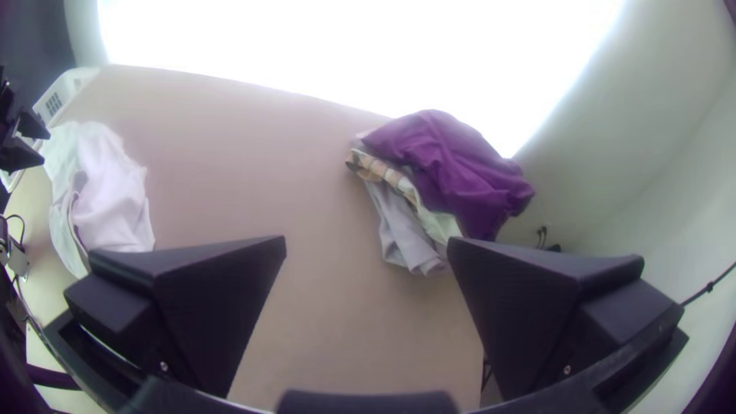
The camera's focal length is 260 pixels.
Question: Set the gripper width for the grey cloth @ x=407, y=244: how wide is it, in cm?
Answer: around 6.5 cm

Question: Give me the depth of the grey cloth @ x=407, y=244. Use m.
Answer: around 0.364 m

